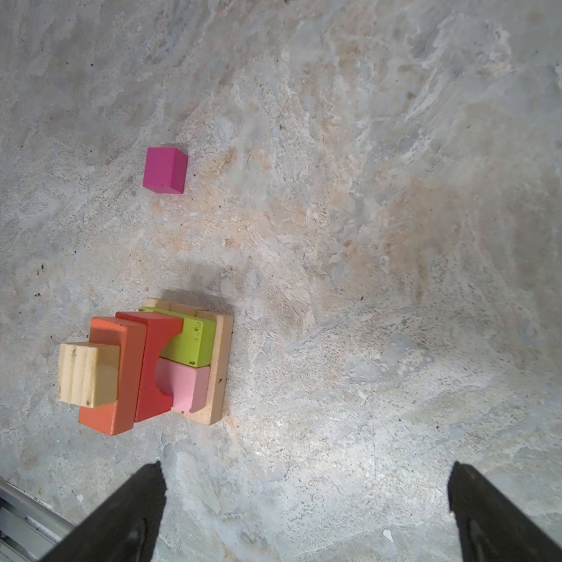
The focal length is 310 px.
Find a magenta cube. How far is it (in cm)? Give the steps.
Location: (166, 160)
Edge pixels: (145, 168), (186, 172)
Size in the image = sqrt((186 - 145)**2 + (172 - 168)**2) = 41 px
Physical size ~ 3.3 cm
Depth = focal length * physical size / size in the image = 310 * 3.3 / 41 = 25.0 cm
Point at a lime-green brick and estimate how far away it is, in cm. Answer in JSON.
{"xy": [190, 348], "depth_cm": 21.6}
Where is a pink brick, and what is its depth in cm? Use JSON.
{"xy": [181, 379], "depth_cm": 21.8}
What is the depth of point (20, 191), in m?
0.34
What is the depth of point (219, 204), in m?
0.25
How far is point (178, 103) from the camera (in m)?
0.27
